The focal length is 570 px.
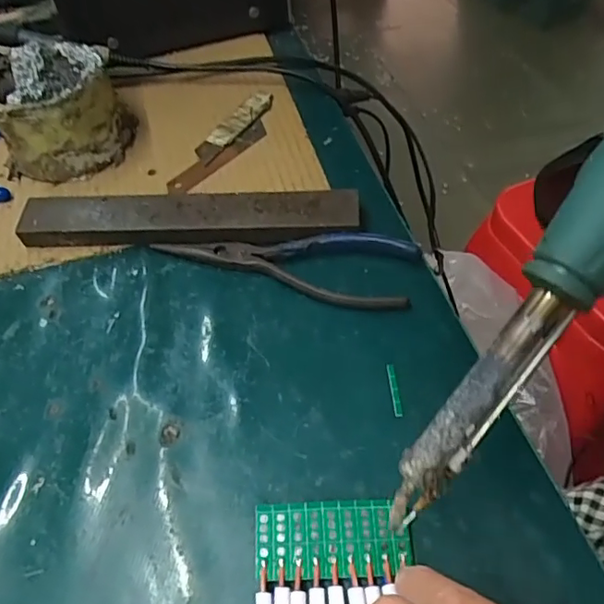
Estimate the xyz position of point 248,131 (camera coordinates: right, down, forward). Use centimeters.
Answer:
(-3.8, -12.4, 41.1)

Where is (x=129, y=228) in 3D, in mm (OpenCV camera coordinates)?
(-105, -45, 345)

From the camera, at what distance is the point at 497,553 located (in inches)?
9.05

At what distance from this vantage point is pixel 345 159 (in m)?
0.392

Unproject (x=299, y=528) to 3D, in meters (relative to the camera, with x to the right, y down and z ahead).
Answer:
(-0.001, 0.094, 0.235)

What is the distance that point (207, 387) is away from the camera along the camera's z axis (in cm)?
29.0

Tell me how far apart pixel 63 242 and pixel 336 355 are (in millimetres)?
190

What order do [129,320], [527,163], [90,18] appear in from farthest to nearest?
[527,163] → [90,18] → [129,320]

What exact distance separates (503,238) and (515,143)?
1.021m

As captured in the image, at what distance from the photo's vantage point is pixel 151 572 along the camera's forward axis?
9.39 inches

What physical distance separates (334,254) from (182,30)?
26.7 centimetres

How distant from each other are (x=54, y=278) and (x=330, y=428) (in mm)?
196

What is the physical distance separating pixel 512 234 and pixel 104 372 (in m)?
0.560

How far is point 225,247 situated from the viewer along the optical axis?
0.339 metres

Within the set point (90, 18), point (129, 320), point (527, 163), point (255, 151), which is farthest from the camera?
point (527, 163)

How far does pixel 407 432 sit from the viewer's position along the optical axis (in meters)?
0.264

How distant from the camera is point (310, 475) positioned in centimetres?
25.7

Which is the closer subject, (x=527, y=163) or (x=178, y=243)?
(x=178, y=243)

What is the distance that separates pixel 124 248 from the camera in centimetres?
35.5

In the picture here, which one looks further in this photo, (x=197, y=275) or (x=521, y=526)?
(x=197, y=275)

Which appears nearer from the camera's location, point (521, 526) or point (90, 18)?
point (521, 526)

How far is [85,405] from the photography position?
0.949ft
